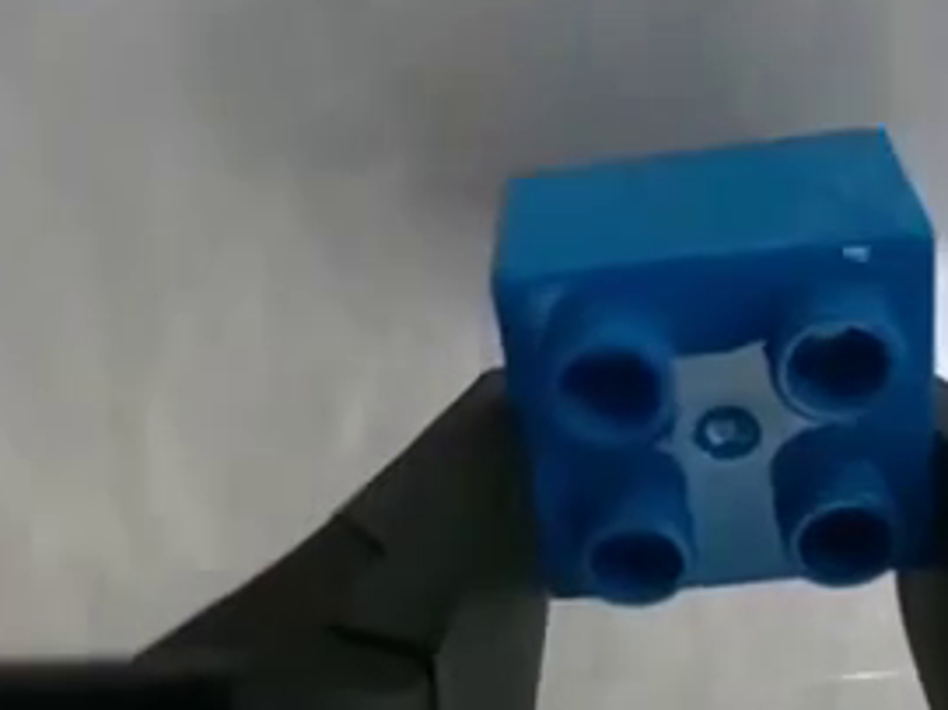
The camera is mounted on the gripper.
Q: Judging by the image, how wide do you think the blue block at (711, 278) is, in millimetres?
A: 31 millimetres
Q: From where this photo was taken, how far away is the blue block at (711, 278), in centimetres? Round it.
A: 8 centimetres
